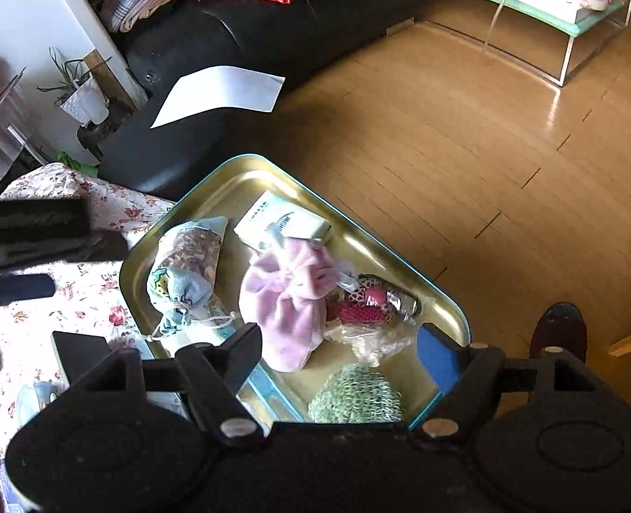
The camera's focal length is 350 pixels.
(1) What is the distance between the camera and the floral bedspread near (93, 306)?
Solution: 12.3 inches
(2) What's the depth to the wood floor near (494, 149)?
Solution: 28.0 inches
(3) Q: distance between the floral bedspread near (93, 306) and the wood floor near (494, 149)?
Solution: 32.8 inches
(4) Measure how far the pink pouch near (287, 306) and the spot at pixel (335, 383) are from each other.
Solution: 2.2 inches
